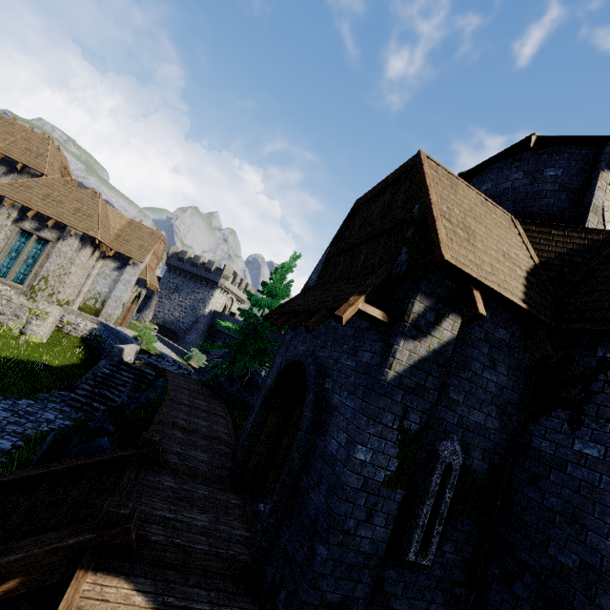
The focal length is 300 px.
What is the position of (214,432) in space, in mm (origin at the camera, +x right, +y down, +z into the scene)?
(-3382, 4778, 11453)

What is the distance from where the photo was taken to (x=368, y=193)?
8914 mm

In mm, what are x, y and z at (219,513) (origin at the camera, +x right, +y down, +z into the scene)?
(-1866, 4556, 6672)

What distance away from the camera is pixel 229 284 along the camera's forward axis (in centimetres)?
4756

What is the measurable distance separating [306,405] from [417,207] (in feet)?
14.1

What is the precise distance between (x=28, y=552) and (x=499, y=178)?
13.1 metres

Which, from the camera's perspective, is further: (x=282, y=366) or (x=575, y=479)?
(x=282, y=366)

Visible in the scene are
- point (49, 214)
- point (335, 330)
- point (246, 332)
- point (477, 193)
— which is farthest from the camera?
point (49, 214)

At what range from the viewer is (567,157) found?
8094mm

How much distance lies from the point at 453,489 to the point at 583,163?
8742mm

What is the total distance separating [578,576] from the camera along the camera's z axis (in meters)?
3.98

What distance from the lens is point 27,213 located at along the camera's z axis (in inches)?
787

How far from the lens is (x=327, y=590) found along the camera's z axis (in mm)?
3994

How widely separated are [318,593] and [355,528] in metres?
0.88

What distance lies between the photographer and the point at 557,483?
4.59m

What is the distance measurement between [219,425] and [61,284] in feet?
55.8

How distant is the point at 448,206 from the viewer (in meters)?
5.82

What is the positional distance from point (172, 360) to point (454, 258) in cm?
2245

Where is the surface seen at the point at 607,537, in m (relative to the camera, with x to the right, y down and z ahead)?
(3.87, 2.97, 3.90)

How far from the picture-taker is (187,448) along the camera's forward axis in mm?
9125

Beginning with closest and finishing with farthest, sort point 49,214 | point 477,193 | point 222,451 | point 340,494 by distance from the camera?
point 340,494
point 477,193
point 222,451
point 49,214

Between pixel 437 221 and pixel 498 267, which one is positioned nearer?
pixel 437 221

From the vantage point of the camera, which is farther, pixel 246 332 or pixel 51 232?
pixel 51 232
